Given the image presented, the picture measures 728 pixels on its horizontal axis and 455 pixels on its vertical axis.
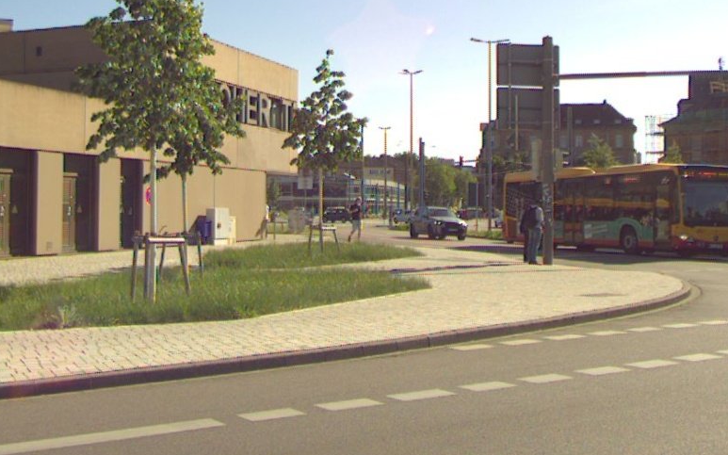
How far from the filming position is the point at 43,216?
2528cm

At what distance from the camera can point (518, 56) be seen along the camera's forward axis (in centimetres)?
2704

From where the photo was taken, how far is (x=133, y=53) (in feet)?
41.7

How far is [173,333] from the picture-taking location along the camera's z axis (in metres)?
9.84

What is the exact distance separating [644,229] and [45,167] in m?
19.7

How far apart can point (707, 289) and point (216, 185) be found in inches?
870

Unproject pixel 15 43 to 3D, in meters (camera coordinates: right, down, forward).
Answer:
(-12.71, -6.42, 32.32)

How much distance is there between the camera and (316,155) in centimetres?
2581

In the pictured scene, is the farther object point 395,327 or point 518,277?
point 518,277

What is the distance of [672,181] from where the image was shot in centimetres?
3078

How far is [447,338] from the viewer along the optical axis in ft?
33.8

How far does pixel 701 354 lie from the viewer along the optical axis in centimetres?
926

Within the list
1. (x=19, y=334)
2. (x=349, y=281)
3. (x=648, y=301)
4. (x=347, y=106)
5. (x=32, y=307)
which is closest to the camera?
(x=19, y=334)

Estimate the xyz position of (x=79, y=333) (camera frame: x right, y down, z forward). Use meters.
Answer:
(-3.07, 1.11, 9.80)

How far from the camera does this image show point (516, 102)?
1065 inches

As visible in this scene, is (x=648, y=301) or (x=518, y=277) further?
(x=518, y=277)

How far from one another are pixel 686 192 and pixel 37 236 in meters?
21.5

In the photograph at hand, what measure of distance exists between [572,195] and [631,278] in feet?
72.1

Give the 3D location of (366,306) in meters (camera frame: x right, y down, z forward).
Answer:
(0.01, 1.03, 12.73)

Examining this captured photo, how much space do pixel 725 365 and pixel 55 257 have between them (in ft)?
58.4

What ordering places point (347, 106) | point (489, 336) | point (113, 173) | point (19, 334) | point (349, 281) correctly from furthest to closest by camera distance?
1. point (113, 173)
2. point (347, 106)
3. point (349, 281)
4. point (489, 336)
5. point (19, 334)

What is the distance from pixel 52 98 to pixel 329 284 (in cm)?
1405

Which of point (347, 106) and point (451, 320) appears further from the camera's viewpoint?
point (347, 106)
